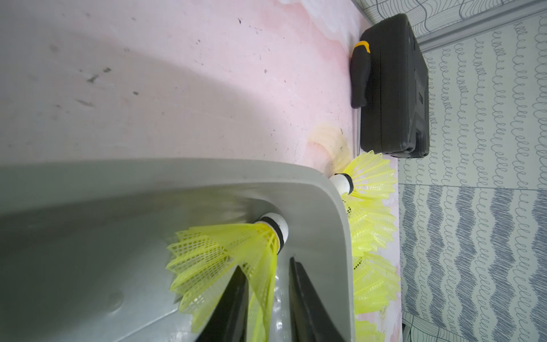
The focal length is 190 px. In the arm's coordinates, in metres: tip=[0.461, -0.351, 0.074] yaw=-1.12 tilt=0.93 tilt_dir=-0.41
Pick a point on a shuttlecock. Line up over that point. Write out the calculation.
Shuttlecock: pixel (365, 179)
Spot straight below the gripper: (269, 275)
Error right in the image ≈ 0.176 m
Error up in the image ≈ 0.046 m
Image right, in the arm's axes = (cos(yaw), sin(yaw)) = (cos(-1.12), sin(-1.12)) = (0.436, -0.900)
Image up, in the arm's axes = (-sin(yaw), cos(yaw)) = (0.900, 0.436)
Move = error right × image right + error up × image up = 0.176 × (0.436, -0.900) + 0.046 × (0.900, 0.436) = (0.118, -0.138) m
Goal = tip + move = (0.461, -0.351) + (0.118, -0.138) = (0.579, -0.489) m
Distance to move = √(0.118² + (-0.138)²) = 0.182 m
Lined up to begin with (within 0.02 m)? 0.182 ≥ 0.02, so no
